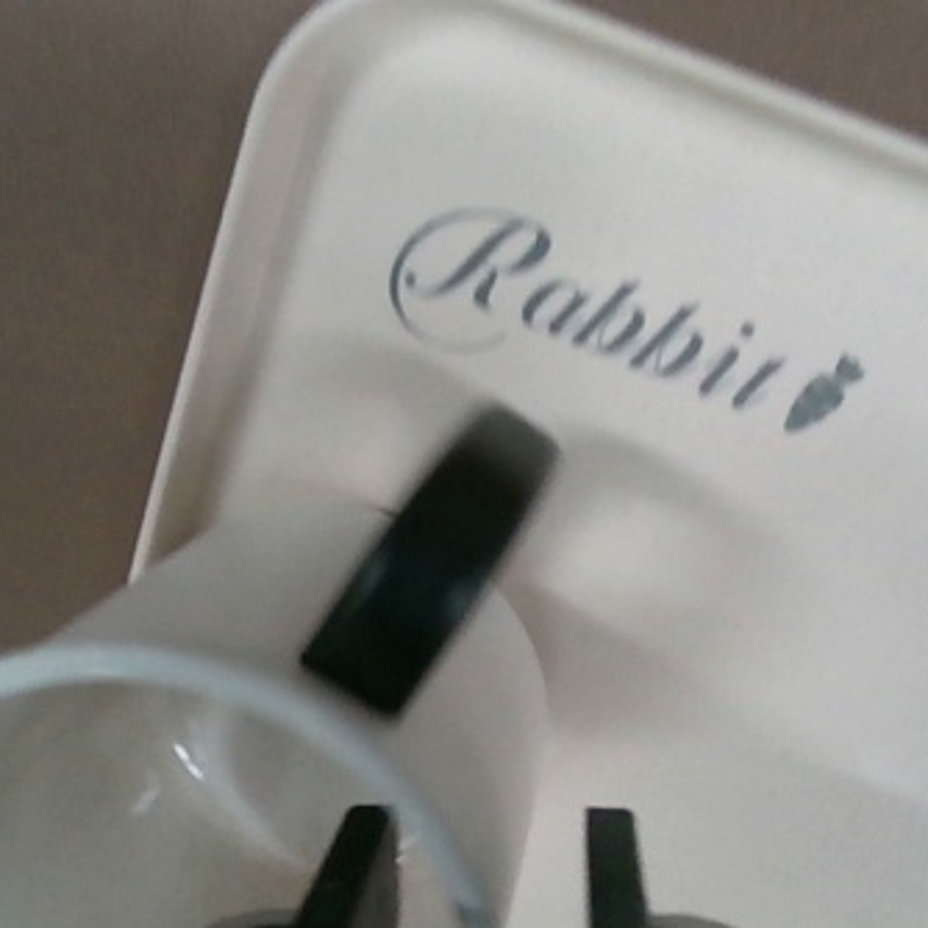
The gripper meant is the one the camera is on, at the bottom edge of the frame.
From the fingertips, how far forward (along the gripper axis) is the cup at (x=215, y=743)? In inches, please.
2.2 in
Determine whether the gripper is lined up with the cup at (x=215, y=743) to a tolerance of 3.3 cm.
nope
